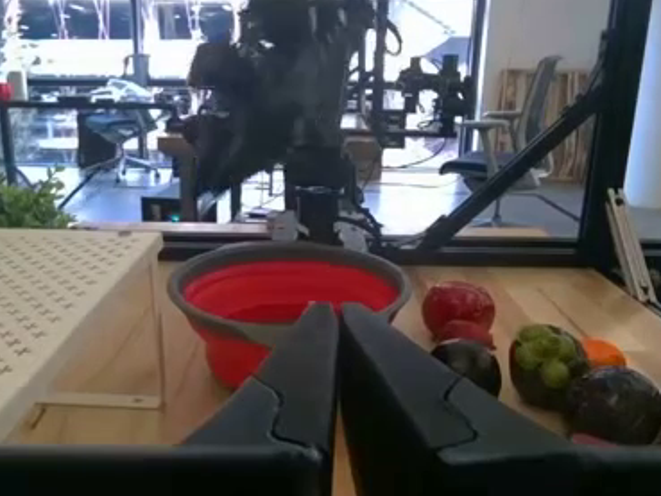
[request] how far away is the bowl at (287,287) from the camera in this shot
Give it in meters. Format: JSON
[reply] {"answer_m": 0.565}
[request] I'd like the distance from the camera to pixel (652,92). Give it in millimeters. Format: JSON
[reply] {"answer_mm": 4049}
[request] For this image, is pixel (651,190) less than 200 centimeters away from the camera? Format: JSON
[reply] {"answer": false}
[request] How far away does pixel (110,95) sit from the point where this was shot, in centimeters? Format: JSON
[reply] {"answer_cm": 415.4}
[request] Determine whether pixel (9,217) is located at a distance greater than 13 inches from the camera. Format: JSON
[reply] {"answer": true}
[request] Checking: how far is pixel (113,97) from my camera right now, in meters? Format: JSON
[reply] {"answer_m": 4.140}
